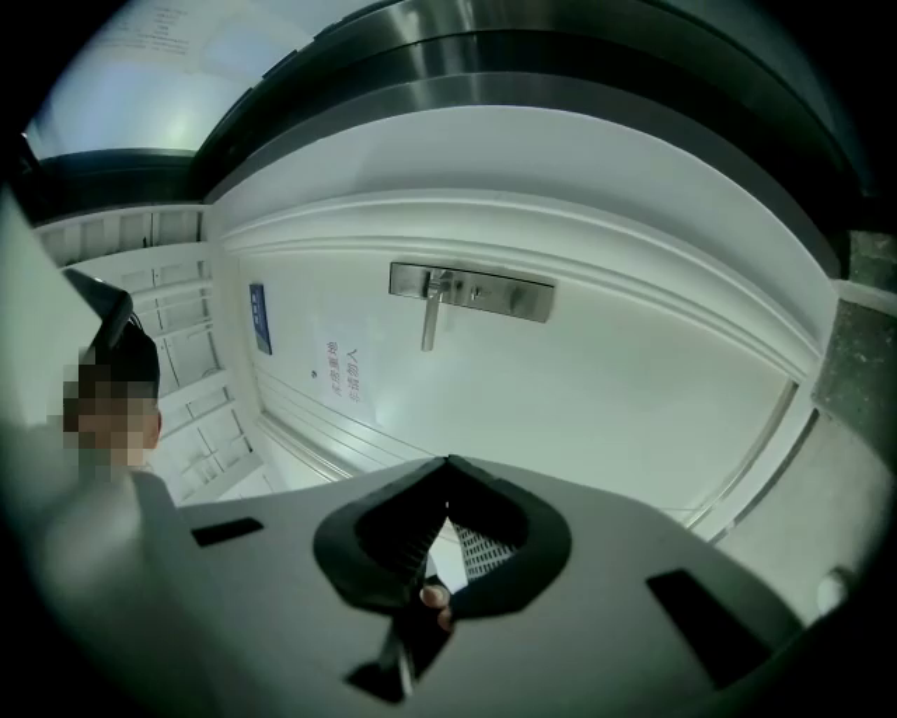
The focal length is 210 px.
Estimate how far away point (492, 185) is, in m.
0.30
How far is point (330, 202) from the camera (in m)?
0.39
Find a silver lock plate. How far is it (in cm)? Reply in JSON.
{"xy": [474, 290], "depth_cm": 41.3}
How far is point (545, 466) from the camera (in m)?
0.51
